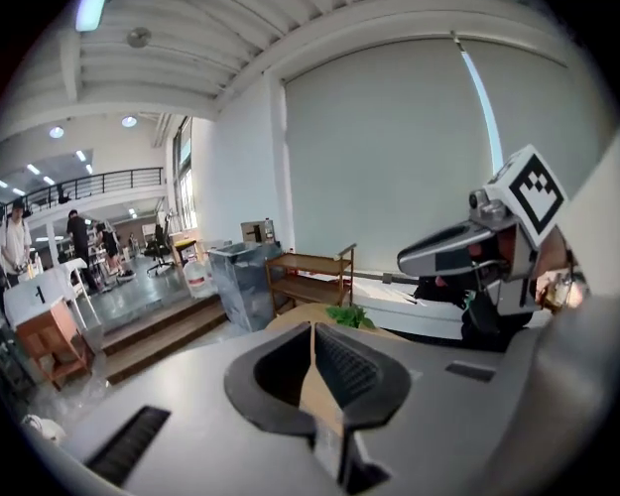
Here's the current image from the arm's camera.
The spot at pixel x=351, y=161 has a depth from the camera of 111.9 centimeters.
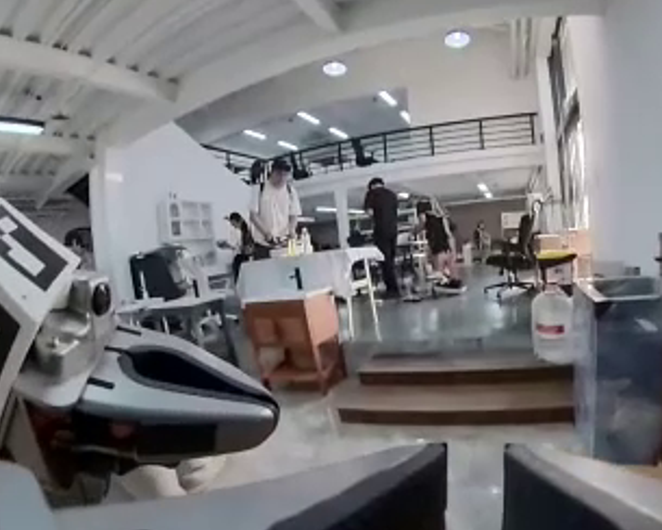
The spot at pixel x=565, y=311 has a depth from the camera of 168.0 centimeters.
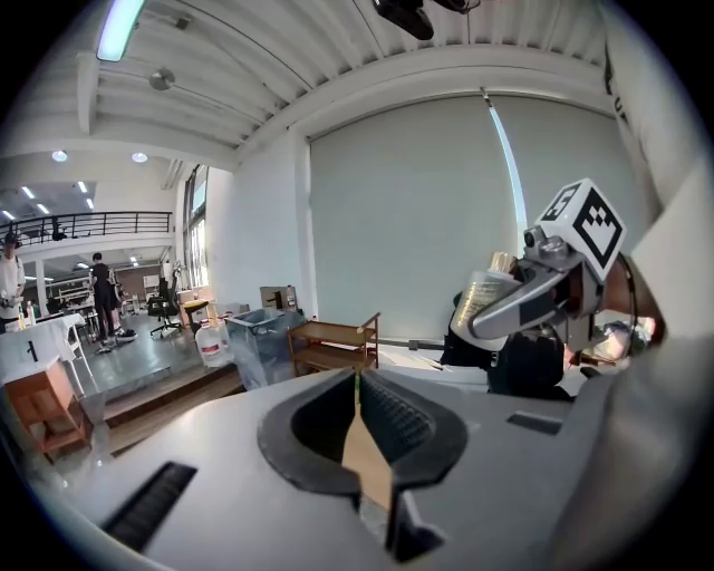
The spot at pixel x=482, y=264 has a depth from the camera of 107.5 centimeters.
